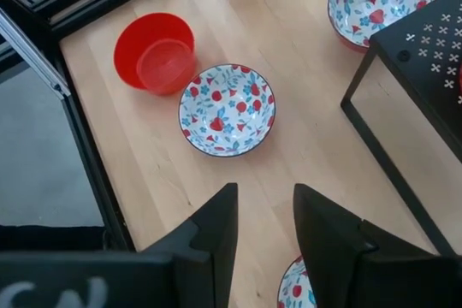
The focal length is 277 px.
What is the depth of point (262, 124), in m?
0.354
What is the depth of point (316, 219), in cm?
8.2
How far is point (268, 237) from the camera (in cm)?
35.4
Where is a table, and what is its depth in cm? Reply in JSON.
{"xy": [311, 154], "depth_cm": 36.8}
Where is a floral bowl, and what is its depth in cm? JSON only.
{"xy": [227, 110], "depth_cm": 38.7}
